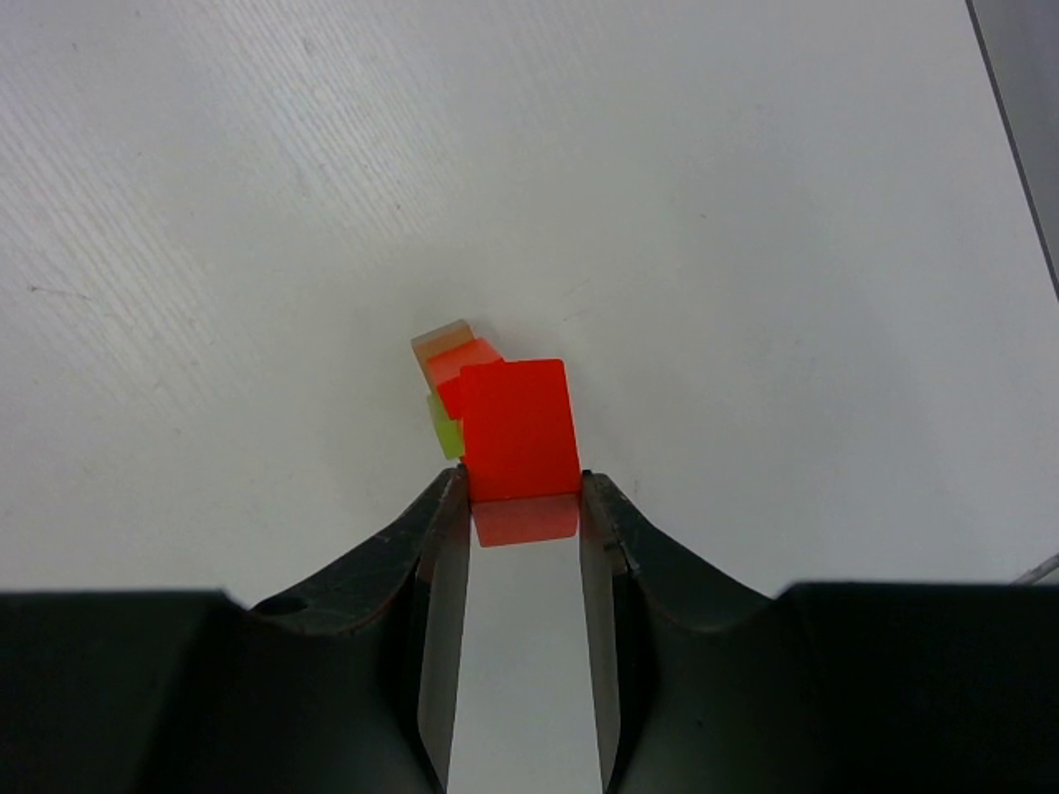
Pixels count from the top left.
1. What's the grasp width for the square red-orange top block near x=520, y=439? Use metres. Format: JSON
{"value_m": 0.025}
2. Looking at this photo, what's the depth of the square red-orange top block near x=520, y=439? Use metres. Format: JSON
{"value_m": 0.147}
